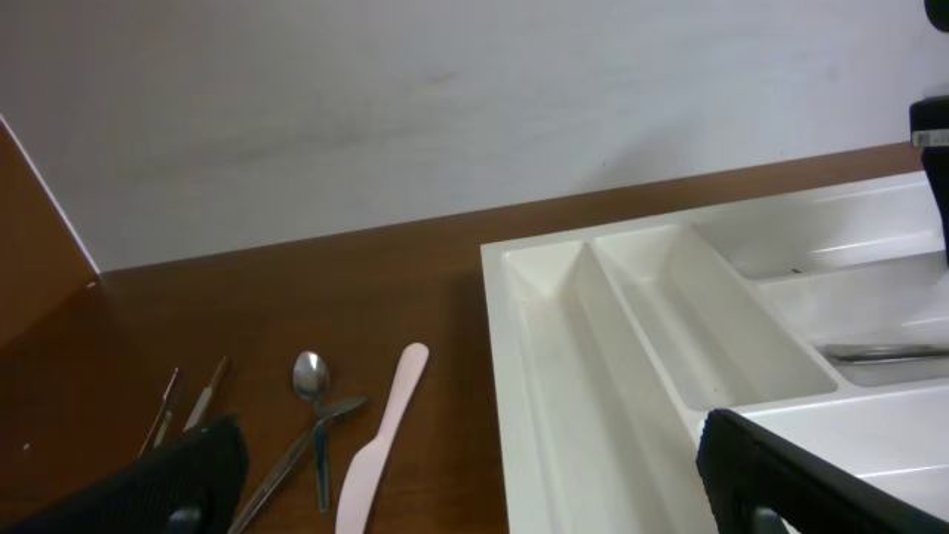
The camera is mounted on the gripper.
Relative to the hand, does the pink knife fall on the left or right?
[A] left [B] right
A
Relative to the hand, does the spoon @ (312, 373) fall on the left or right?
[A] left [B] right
A
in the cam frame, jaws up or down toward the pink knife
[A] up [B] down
B
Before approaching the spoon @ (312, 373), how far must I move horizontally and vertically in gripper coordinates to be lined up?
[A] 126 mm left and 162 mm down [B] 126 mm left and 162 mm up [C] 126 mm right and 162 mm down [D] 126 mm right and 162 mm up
A
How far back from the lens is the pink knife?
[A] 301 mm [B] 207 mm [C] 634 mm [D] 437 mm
A
